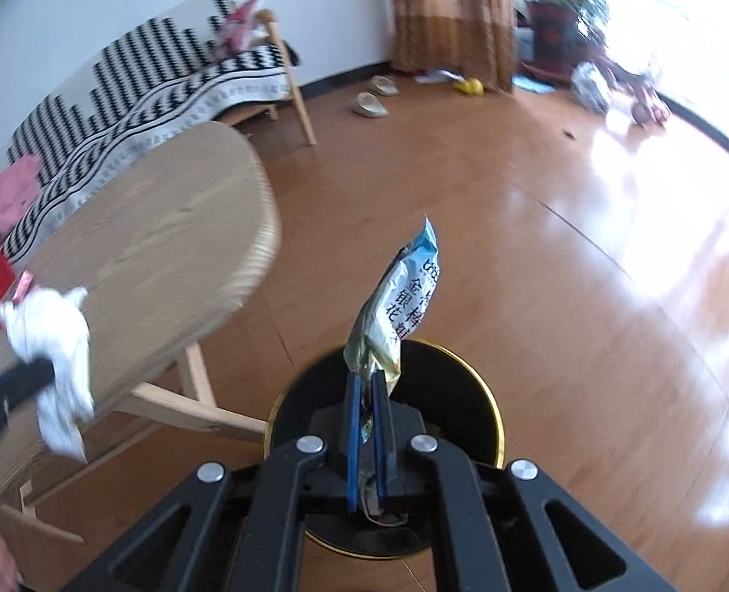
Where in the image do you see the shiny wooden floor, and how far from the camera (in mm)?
(571, 225), 734 mm

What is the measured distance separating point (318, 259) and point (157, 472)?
67.1 centimetres

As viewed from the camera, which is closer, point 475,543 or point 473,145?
point 475,543

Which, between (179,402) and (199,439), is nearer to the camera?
(179,402)

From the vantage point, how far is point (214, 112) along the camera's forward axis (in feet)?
2.89

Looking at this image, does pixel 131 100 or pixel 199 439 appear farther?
pixel 131 100

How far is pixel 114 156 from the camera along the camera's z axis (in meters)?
0.77

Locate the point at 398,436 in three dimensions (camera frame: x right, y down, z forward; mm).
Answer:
(10, 40, 85)

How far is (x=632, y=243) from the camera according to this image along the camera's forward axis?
25.89 inches

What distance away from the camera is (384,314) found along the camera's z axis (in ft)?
0.43

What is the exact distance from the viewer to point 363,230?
33.59 inches

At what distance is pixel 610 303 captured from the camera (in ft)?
1.89

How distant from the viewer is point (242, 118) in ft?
3.16

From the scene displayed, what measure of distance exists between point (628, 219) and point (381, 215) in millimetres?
788

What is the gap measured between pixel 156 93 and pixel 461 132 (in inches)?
55.17

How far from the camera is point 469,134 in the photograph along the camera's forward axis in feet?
3.60

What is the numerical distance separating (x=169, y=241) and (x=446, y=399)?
362 mm

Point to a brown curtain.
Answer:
(446, 13)

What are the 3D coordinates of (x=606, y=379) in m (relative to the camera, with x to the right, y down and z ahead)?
(0.489, 0.164, 0.487)
